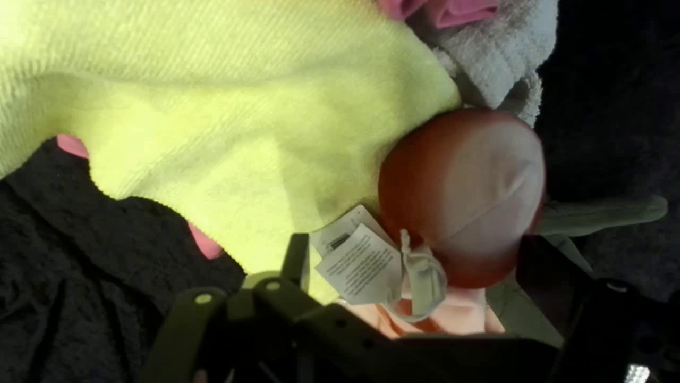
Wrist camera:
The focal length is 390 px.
Query: which of the spot at pixel (29, 111) and the spot at pixel (1, 272) does the camera see from farther away
Tell me briefly.
Result: That would be the spot at pixel (1, 272).
Query: the camera and the rounded red-and-white plush toy @ (467, 197) less than 3 inches apart?
Result: No
Query: How far from the camera would you say the spot at pixel (414, 125) is? Round it. Tell me briefly.
Result: Its depth is about 6 inches.
Query: the depth at the spot at pixel (414, 232)? Round it. Tell me briefly.
Result: Depth: 6 inches.
Query: Straight-line distance, the rounded red-and-white plush toy @ (467, 197) to the spot at pixel (295, 265)? Round it. Tell me briefly.
Result: I get 3 inches.
